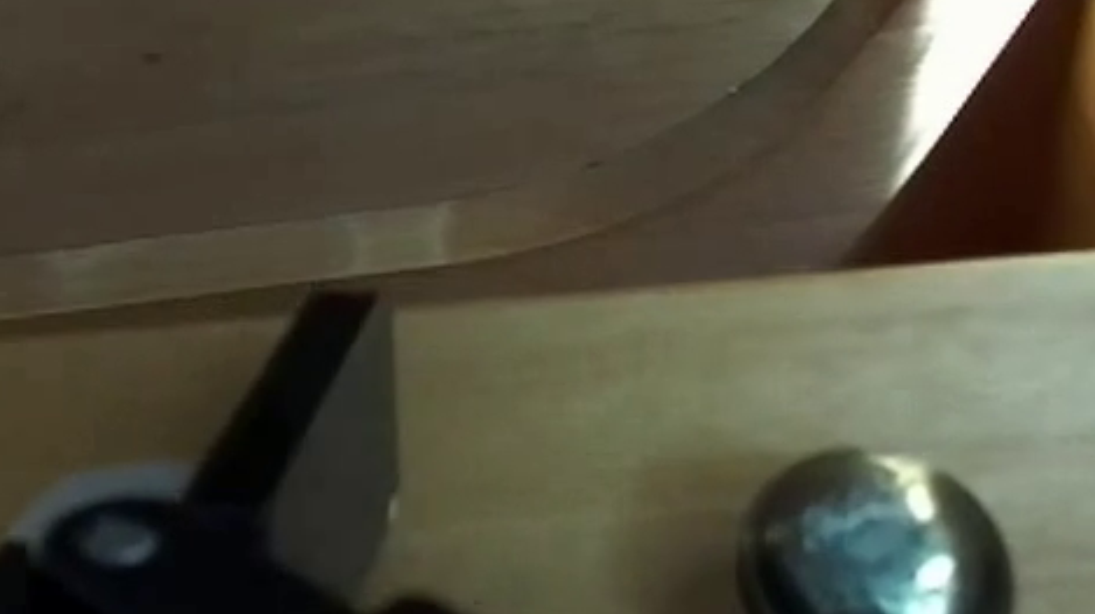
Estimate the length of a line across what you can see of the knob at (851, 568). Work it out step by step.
Real size ≈ 2.1 cm
Endpoints: (736, 566), (1011, 572)
Apparent size = √((1011 - 736)² + (572 - 566)²) = 275 px
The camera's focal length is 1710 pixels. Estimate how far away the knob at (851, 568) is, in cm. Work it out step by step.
Distance from the camera = focal length × real size / apparent size = 1710 × 2.1 / 275 = 13.1 cm
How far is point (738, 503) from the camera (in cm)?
14.4
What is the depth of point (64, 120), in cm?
37.2
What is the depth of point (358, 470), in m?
0.130
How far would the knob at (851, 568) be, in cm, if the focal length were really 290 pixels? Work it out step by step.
Distance from the camera = focal length × real size / apparent size = 290 × 2.1 / 275 = 2.2 cm
